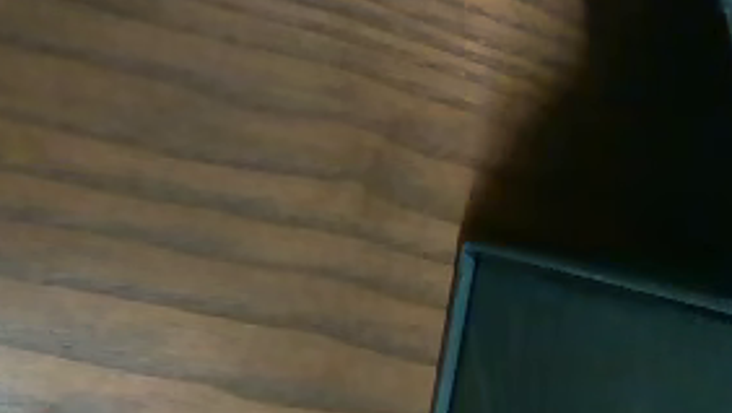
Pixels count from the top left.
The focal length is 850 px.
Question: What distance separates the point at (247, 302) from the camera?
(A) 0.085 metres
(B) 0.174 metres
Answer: (B)

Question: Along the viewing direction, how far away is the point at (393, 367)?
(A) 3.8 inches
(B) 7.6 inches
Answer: (B)

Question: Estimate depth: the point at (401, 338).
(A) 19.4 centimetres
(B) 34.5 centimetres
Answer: (A)

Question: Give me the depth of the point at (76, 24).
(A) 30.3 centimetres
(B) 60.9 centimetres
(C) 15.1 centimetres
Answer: (C)

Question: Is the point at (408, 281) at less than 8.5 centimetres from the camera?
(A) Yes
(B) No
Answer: (B)

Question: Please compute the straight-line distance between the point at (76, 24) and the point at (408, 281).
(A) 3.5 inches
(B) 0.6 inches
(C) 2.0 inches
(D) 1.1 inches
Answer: (A)

